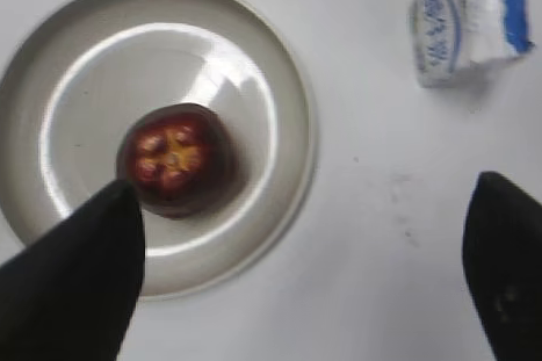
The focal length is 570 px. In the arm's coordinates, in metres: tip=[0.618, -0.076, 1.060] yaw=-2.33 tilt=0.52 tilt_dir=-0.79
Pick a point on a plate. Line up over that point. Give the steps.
Plate: pixel (70, 91)
Spot straight below the gripper: (297, 177)
Gap right in the image ≈ -0.147 m
Gap up in the image ≈ 0.058 m
Image right, in the arm's axes = (cos(yaw), sin(yaw)) = (cos(-2.33), sin(-2.33)) = (-0.688, -0.725)
Image up, in the arm's axes = (-sin(yaw), cos(yaw)) = (0.725, -0.688)
Move = gap right × image right + gap up × image up = -0.147 × (-0.688, -0.725) + 0.058 × (0.725, -0.688) = (0.143, 0.067) m
Goal = tip + move = (0.618, -0.076) + (0.143, 0.067) = (0.761, -0.009) m
Length of the move = √(0.143² + 0.067²) = 0.158 m
Already lined up (within 0.02 m)? 0.158 ≥ 0.02, so no
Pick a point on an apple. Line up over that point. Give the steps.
Apple: pixel (175, 159)
Spot straight below the gripper: (297, 177)
Gap right in the image ≈ -0.069 m
Gap up in the image ≈ 0.013 m
Image right, in the arm's axes = (cos(yaw), sin(yaw)) = (cos(-2.33), sin(-2.33)) = (-0.688, -0.725)
Image up, in the arm's axes = (-sin(yaw), cos(yaw)) = (0.725, -0.688)
Move = gap right × image right + gap up × image up = -0.069 × (-0.688, -0.725) + 0.013 × (0.725, -0.688) = (0.057, 0.041) m
Goal = tip + move = (0.618, -0.076) + (0.057, 0.041) = (0.675, -0.035) m
Length of the move = √(0.057² + 0.041²) = 0.070 m
Already lined up (within 0.02 m)? 0.070 ≥ 0.02, so no
